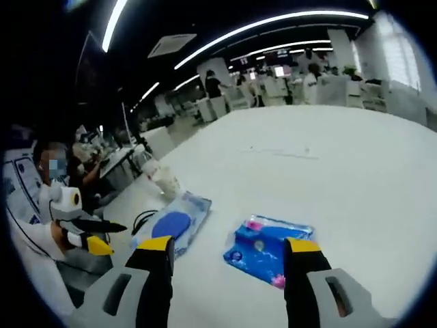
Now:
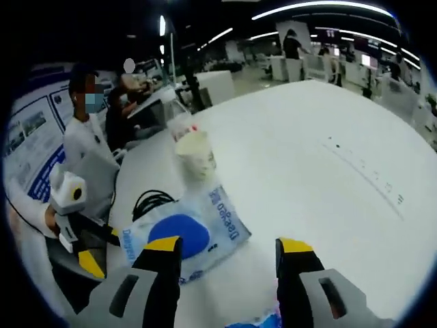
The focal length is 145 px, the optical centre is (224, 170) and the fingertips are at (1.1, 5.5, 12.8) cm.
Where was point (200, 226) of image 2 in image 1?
[183, 213]
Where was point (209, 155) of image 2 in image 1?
[174, 178]
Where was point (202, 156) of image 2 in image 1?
[170, 179]
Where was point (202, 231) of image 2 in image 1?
[186, 215]
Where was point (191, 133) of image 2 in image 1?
[159, 170]
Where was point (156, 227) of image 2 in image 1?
[155, 227]
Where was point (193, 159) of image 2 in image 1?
[166, 181]
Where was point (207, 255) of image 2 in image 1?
[191, 228]
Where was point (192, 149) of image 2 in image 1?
[164, 176]
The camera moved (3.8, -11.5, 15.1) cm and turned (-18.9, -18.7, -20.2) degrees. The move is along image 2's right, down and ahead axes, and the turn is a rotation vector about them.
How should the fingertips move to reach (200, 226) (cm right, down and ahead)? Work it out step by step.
In image 1: (183, 213)
Lens distortion: small
With the camera's turn undone = (183, 213) rotated by (18.9, 18.7, 20.2) degrees = (228, 156)
Parallax in y = 156 − 226 = -70 px
Pixels from centre = 156 − 170 = -14 px
Depth = (focal length × move down − pixels from centre × move ahead) / parallax = (145 × (-11.5) − (-14) × 15.1) / (-70) = (-1667.5 − (-211.4)) / (-70) = -1456.1 / (-70) = 20.8 cm
Right of the camera ≈ -3.8 cm
Down from the camera ≈ 8.6 cm
Offset = (right, down, depth) − fingertips = (-3.8, 8.6, 20.8) − (1.1, 5.5, 12.8) = (-4.9, 3.1, 8.0) cm
Would closing now pinch that exact spot? no
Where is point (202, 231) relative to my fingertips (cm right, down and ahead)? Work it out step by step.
In image 1: (186, 215)
Lens distortion: small
With the camera's turn undone = (186, 215) rotated by (18.9, 18.7, 20.2) degrees = (230, 159)
Parallax in y = 159 − 231 = -72 px
Pixels from centre = 159 − 170 = -11 px
Depth = (focal length × move down − pixels from centre × move ahead) / parallax = (145 × (-11.5) − (-11) × 15.1) / (-72) = (-1667.5 − (-166.1)) / (-72) = -1501.4 / (-72) = 20.9 cm
Right of the camera ≈ -3.5 cm
Down from the camera ≈ 9.4 cm
Offset = (right, down, depth) − fingertips = (-3.5, 9.4, 20.9) − (1.1, 5.5, 12.8) = (-4.6, 3.9, 8.1) cm
Would closing now pinch that exact spot? no
